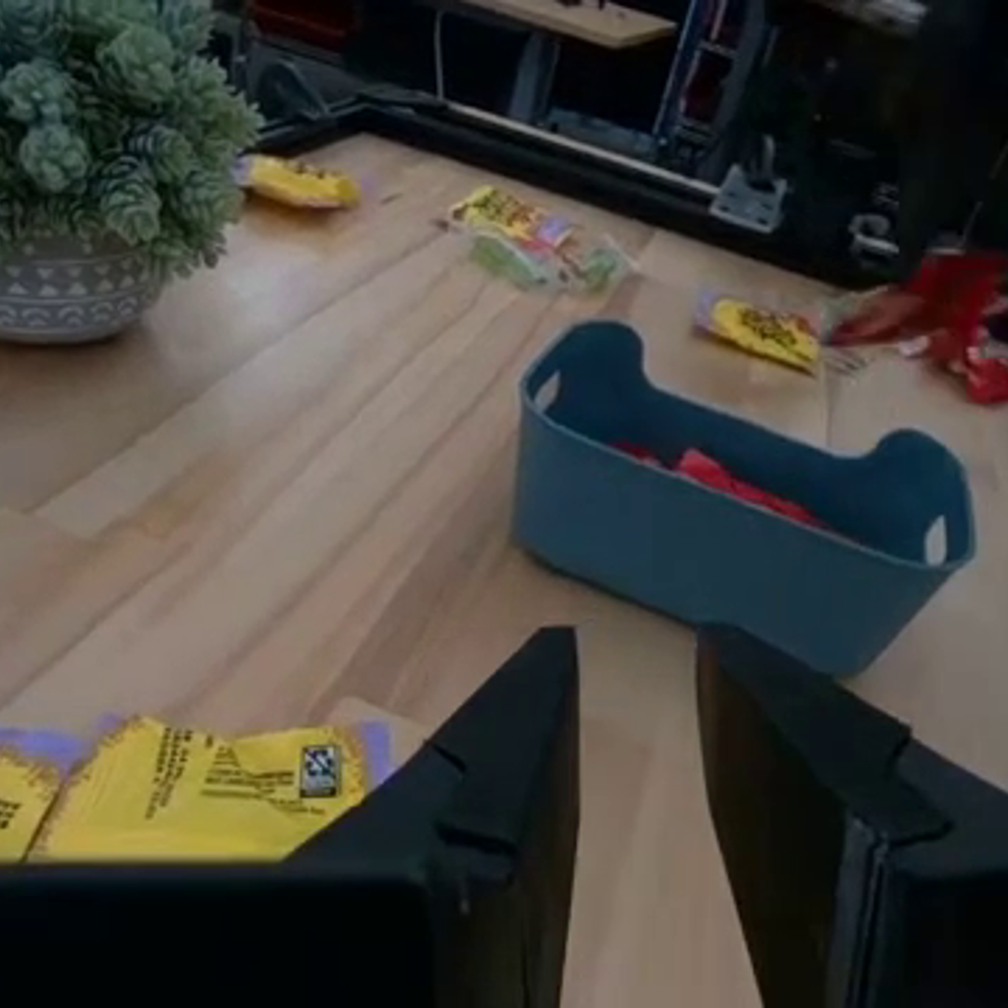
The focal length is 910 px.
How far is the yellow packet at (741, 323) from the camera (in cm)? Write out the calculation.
Physical span ≈ 7.6 cm
Edge pixels: (699, 309), (819, 349)
Apparent span = √((819 − 699)² + (349 − 309)²) = 126 px
Depth = focal length × physical span / apparent span = 910 × 7.6 / 126 = 54.9 cm
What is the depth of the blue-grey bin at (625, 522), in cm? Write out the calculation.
Physical span ≈ 14.0 cm
Edge pixels: (522, 425), (943, 578)
Apparent span = √((943 − 522)² + (578 − 425)²) = 448 px
Depth = focal length × physical span / apparent span = 910 × 14.0 / 448 = 28.4 cm
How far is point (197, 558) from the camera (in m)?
0.28
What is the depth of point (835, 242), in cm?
67.2
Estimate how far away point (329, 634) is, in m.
0.27
